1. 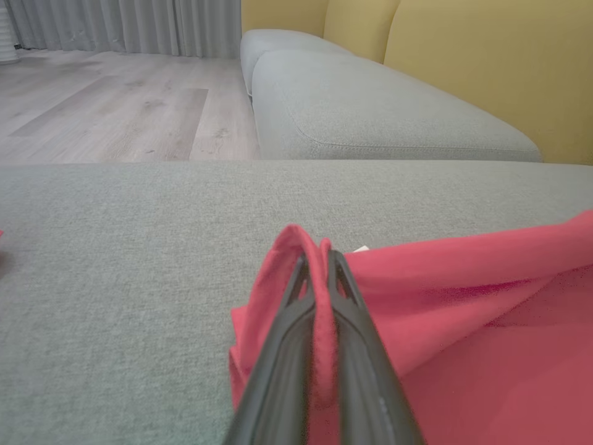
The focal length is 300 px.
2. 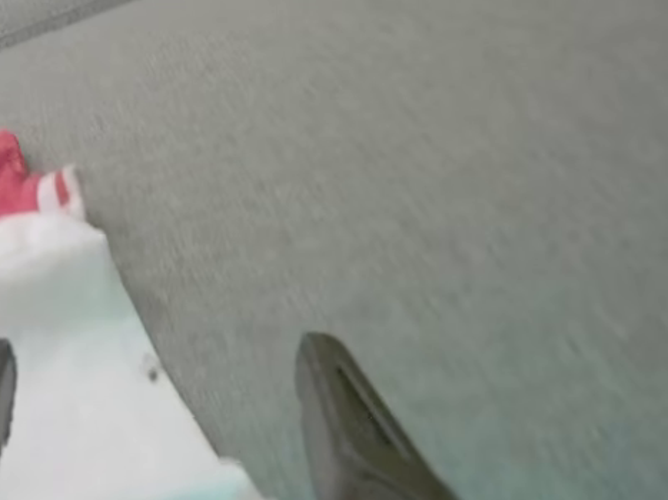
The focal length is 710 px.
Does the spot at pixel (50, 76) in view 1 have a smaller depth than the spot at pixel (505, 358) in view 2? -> no
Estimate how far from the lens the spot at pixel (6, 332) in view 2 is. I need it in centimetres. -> 15.8 centimeters
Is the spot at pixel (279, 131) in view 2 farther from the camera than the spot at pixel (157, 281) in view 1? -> yes
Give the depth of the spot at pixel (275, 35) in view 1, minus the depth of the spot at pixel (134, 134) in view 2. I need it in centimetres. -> 165.9 centimeters
